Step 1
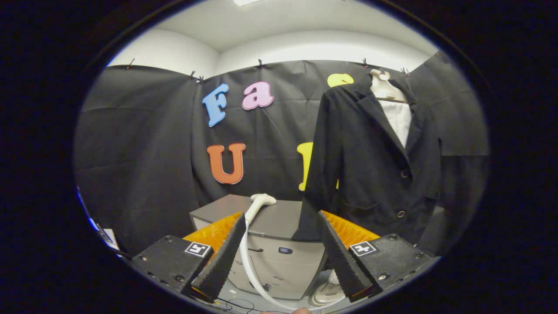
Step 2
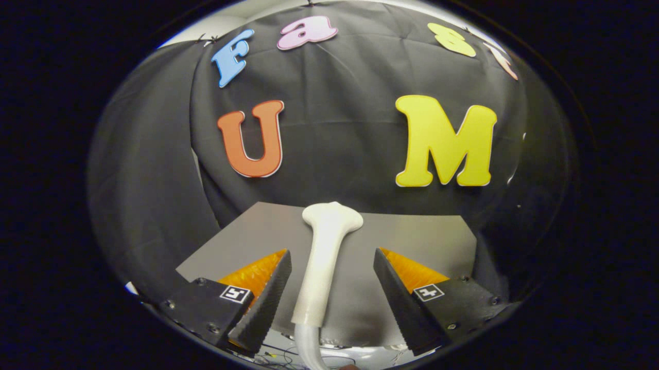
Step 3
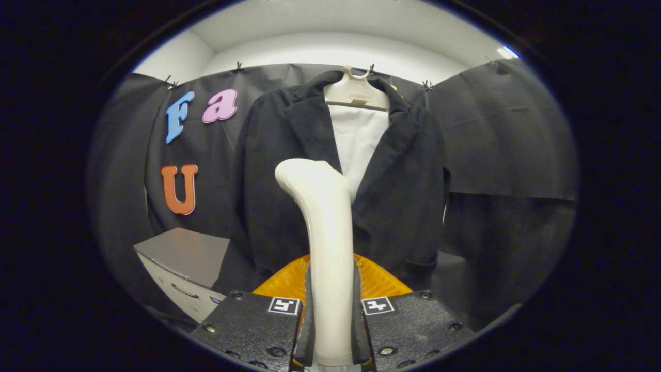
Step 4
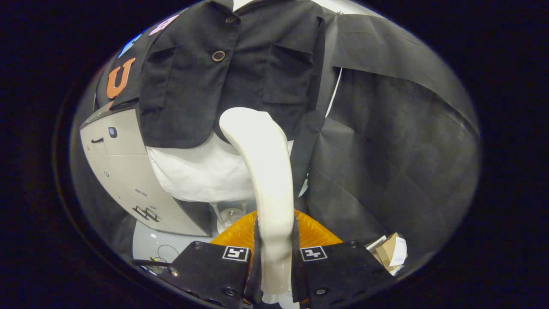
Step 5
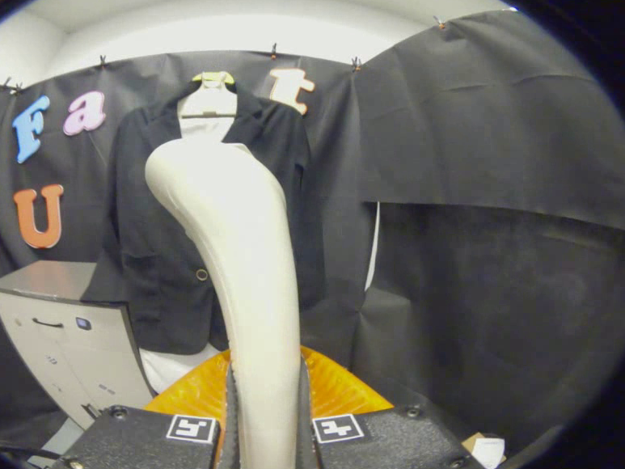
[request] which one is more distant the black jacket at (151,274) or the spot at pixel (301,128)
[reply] spot at pixel (301,128)
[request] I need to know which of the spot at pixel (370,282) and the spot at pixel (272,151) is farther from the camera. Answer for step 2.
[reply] spot at pixel (272,151)
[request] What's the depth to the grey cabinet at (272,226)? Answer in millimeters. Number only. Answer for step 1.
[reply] 386
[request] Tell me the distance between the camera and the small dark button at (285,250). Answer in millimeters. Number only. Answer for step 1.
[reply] 324
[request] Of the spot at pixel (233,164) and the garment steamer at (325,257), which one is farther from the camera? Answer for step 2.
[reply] spot at pixel (233,164)
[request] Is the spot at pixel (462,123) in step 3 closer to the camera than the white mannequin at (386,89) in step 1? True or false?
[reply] false
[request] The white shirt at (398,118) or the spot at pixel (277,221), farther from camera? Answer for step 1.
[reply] spot at pixel (277,221)
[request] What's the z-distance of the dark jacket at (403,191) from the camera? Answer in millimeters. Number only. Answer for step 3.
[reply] 261
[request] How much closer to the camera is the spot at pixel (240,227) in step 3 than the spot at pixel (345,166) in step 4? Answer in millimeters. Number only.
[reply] 481
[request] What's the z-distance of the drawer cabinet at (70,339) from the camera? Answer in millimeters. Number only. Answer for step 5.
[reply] 362
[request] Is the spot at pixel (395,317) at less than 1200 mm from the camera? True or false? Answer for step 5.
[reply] true
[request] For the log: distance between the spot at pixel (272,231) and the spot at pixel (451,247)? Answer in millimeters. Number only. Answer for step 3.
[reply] 921
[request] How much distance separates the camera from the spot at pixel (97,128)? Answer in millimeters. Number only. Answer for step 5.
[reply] 675
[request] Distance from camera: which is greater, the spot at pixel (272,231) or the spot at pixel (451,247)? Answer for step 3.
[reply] spot at pixel (451,247)
